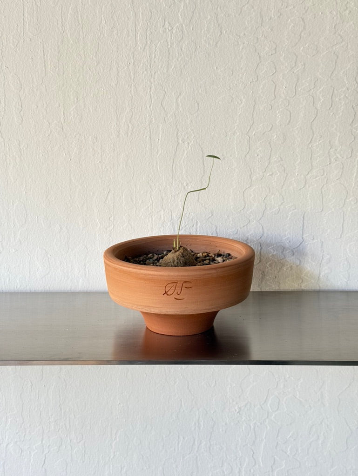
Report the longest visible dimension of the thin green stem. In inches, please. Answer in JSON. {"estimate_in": 4.3}
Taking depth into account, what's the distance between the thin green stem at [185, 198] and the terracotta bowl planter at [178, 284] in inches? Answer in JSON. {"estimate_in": 6.5}
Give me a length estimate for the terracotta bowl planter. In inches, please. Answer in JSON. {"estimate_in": 5.6}
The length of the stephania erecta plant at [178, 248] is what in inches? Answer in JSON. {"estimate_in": 4.7}
